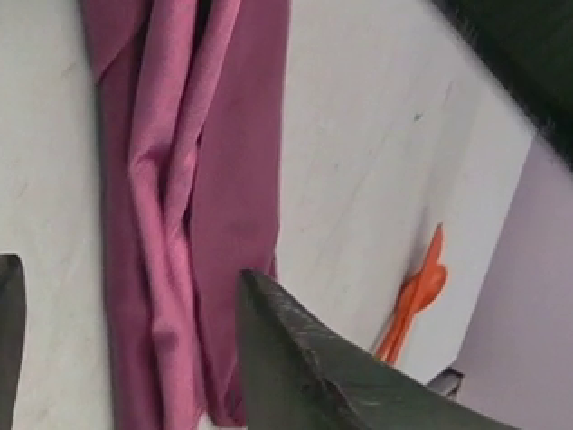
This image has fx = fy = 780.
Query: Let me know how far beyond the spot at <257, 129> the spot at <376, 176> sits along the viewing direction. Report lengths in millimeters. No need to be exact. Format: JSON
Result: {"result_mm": 175}
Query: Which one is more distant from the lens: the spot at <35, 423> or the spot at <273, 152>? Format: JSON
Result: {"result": "spot at <273, 152>"}
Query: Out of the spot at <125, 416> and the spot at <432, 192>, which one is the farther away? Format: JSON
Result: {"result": "spot at <432, 192>"}
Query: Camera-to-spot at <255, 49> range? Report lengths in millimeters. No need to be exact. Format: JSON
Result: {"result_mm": 249}
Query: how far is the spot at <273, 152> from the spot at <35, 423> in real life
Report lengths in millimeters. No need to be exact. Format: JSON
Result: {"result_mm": 126}
